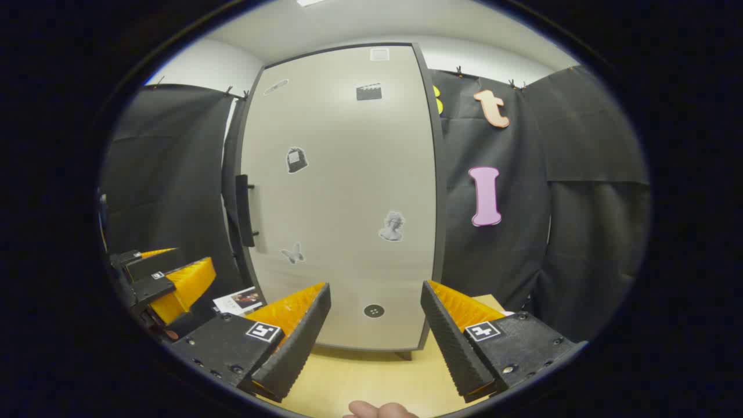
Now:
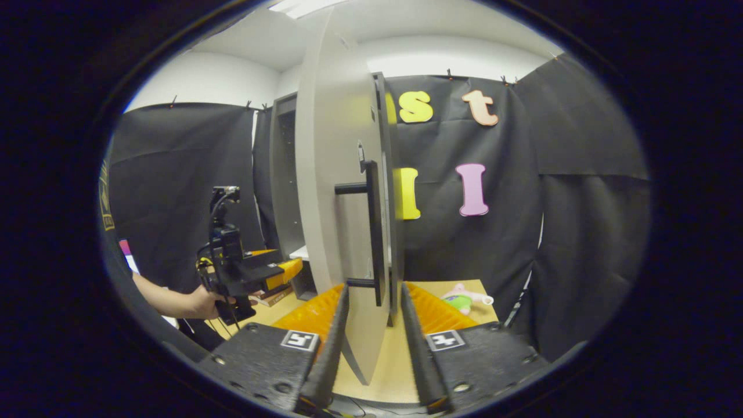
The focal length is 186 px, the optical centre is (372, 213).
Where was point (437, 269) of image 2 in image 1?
hidden
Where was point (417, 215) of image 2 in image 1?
hidden
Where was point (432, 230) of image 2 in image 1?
hidden
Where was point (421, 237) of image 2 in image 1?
hidden
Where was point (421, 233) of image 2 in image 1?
hidden
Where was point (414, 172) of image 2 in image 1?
hidden
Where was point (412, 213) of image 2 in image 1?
hidden
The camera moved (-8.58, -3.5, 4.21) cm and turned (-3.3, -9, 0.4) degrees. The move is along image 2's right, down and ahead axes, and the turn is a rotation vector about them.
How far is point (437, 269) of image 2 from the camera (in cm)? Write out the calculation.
In image 1: hidden, so can't triangulate
Estimated depth: about 102.7 cm
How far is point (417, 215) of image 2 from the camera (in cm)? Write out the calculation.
In image 1: hidden, so can't triangulate
Estimated depth: about 103.1 cm
